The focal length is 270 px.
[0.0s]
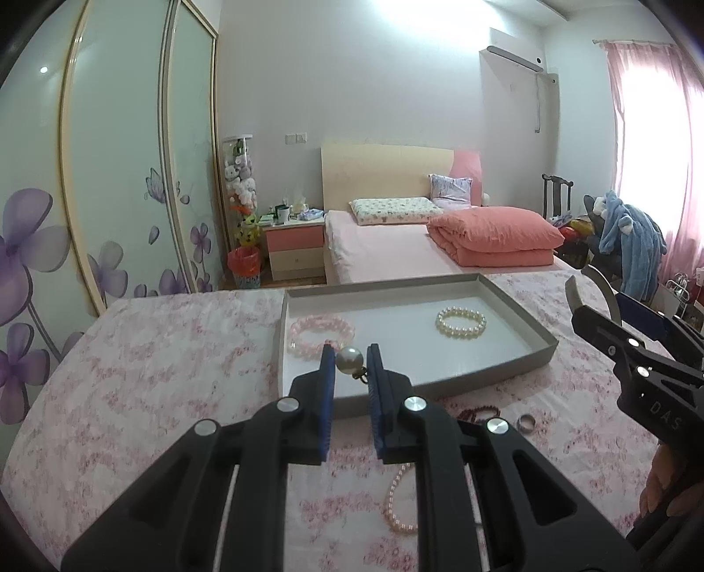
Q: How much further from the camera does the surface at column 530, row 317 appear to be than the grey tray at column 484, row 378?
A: The surface at column 530, row 317 is farther by 2.7 inches.
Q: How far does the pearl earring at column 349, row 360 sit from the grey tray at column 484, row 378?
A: Roughly 7.6 inches in a straight line.
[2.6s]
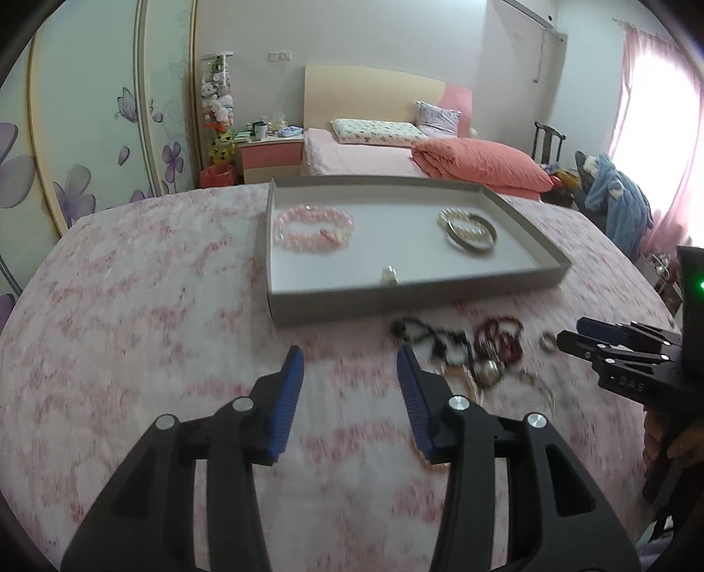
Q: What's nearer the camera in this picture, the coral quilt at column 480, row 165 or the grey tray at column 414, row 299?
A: the grey tray
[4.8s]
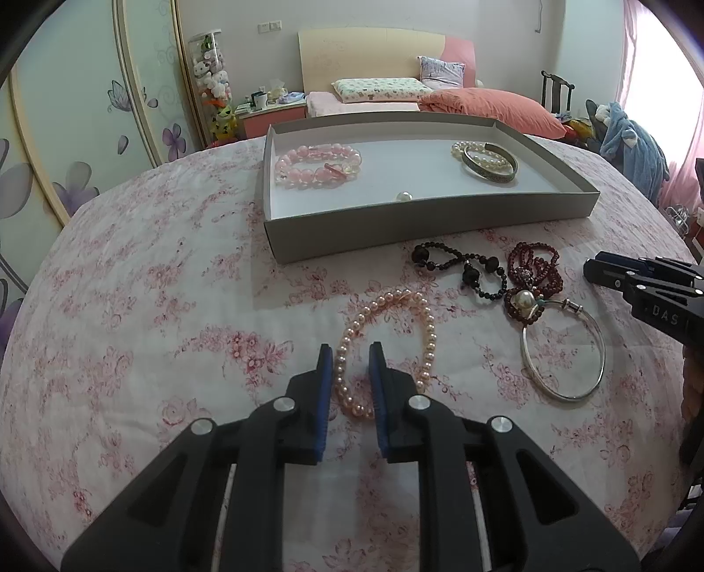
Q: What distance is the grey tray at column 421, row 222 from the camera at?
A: Looks like 6.5 inches.
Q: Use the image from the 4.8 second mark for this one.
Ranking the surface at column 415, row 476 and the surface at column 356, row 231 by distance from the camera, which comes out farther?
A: The surface at column 356, row 231 is further.
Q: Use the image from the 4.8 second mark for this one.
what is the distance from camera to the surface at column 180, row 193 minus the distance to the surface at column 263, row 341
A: Around 4.4 inches, I think.
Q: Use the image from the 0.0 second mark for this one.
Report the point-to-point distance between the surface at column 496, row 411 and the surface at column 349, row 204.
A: 82.8 inches or so.
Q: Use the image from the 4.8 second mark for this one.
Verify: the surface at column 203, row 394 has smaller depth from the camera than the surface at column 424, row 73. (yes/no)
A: Yes
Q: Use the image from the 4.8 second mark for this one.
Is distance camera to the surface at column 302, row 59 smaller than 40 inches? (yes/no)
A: No
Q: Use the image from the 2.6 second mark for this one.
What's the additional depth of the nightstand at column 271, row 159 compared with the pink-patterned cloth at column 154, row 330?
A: Depth difference is 60.1 inches.
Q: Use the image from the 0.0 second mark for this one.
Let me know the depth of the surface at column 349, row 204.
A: Around 85.1 inches.
